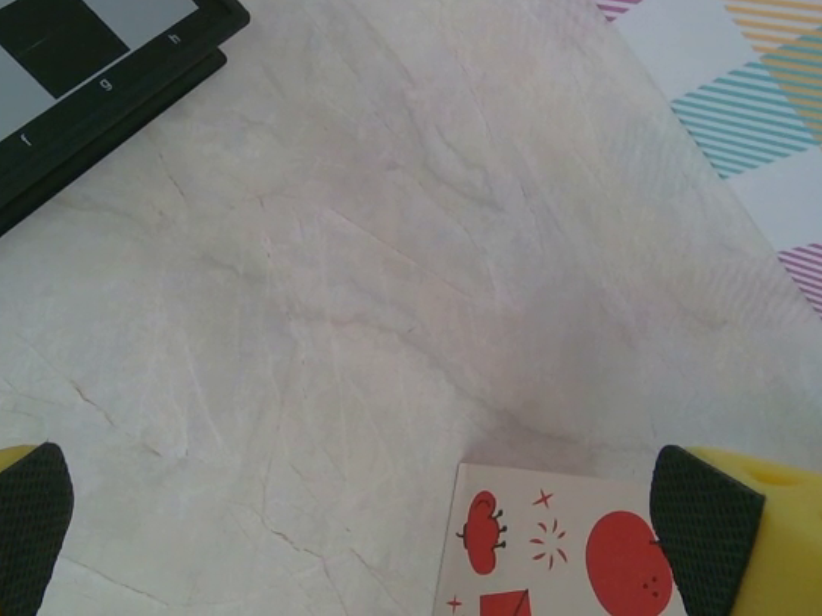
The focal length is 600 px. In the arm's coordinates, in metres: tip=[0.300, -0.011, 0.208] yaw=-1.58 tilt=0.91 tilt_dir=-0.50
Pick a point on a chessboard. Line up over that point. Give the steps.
Chessboard: pixel (2, 56)
Going straight down, the gripper lands at: (126, 460)
Error right in the picture ≈ -0.069 m
Error up in the picture ≈ 0.147 m
Picture right, in the arm's axes = (cos(yaw), sin(yaw)) = (cos(-1.58), sin(-1.58)) = (-0.009, -1.000)
Picture up, in the arm's axes = (-sin(yaw), cos(yaw)) = (1.000, -0.009)
Move = error right · picture right + error up · picture up = -0.069 · (-0.009, -1.000) + 0.147 · (1.000, -0.009) = (0.148, 0.068) m
New position = tip + move = (0.300, -0.011) + (0.148, 0.068) = (0.448, 0.057) m
Length of the move = √(0.148² + 0.068²) = 0.163 m
Lined up already (within 0.02 m)? 0.163 ≥ 0.02, so no
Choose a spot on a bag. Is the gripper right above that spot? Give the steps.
Bag: pixel (562, 556)
Going straight down, the gripper lands at: (126, 460)
Error right in the picture ≈ 0.164 m
Error up in the picture ≈ -0.039 m
Picture right, in the arm's axes = (cos(yaw), sin(yaw)) = (cos(-1.58), sin(-1.58)) = (-0.009, -1.000)
Picture up, in the arm's axes = (-sin(yaw), cos(yaw)) = (1.000, -0.009)
Move = error right · picture right + error up · picture up = 0.164 · (-0.009, -1.000) + (-0.039) · (1.000, -0.009) = (-0.040, -0.164) m
New position = tip + move = (0.300, -0.011) + (-0.040, -0.164) = (0.260, -0.175) m
Length of the move = √((-0.040)² + (-0.164)²) = 0.169 m
Lined up (within 0.02 m)? 0.169 ≥ 0.02, so no
